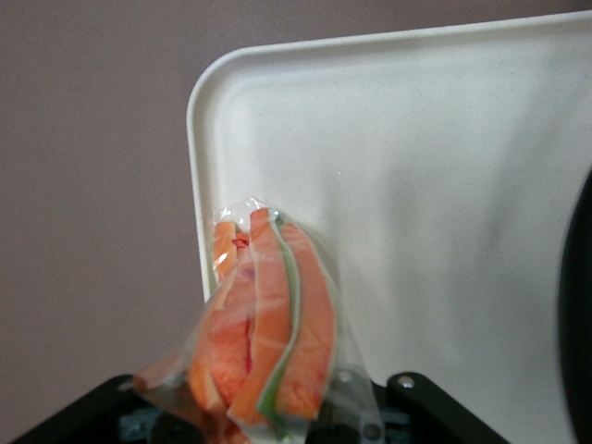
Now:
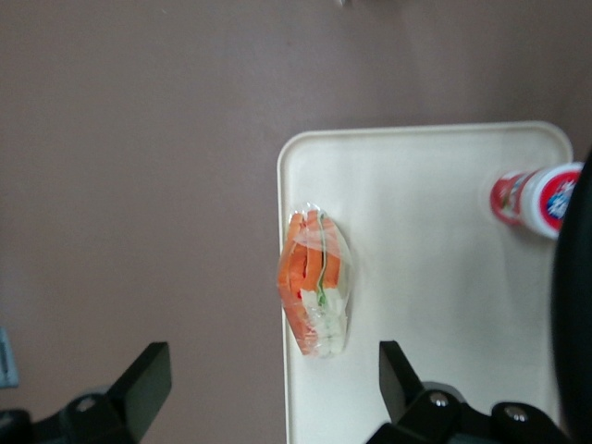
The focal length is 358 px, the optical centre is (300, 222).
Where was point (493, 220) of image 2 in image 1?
out of view
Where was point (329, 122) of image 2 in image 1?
[289, 33]
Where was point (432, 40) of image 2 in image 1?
out of view
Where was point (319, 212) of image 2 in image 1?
[273, 211]
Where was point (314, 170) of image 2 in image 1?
[262, 130]
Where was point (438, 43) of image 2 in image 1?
out of view
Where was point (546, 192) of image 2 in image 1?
out of view
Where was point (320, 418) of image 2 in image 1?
out of view
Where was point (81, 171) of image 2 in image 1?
out of view
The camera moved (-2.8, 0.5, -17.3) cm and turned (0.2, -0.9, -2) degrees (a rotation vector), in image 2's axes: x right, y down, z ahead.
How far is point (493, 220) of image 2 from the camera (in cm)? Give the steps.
In image 1: out of view, so can't triangulate
Estimated depth ≈ 33.7 cm
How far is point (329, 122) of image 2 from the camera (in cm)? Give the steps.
In image 1: (289, 33)
Lens distortion: small
Without the rotation = (289, 33) rotated by (-0.2, 0.9, 2) degrees = (301, 34)
Shift in y = 34 − 122 = -88 px
Pixels from centre = 34 − 222 = -188 px
Depth = (focal length × move down − pixels from centre × move ahead) ÷ shift = (358 × 0.5 − (-188) × (-17.3)) ÷ (-88) = (179 − 3252.4) ÷ (-88) = -3073.4 ÷ (-88) = 34.9 cm
